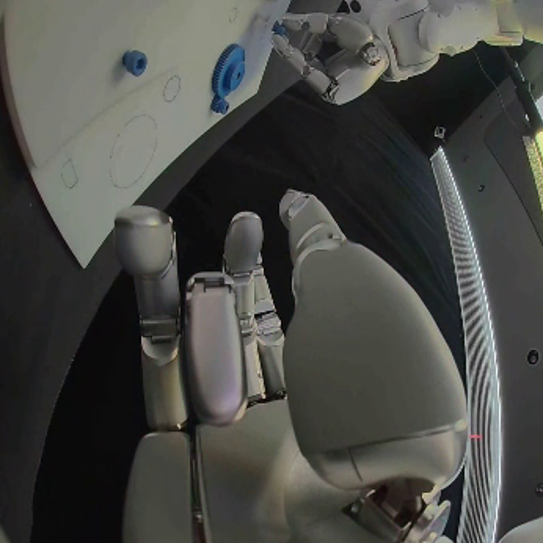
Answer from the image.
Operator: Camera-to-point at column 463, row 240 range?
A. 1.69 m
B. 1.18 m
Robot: A. 1.69 m
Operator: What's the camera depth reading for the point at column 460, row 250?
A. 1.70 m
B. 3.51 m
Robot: A. 1.70 m
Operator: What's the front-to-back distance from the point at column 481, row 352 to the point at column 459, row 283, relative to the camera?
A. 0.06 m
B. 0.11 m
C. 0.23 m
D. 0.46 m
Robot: D. 0.46 m
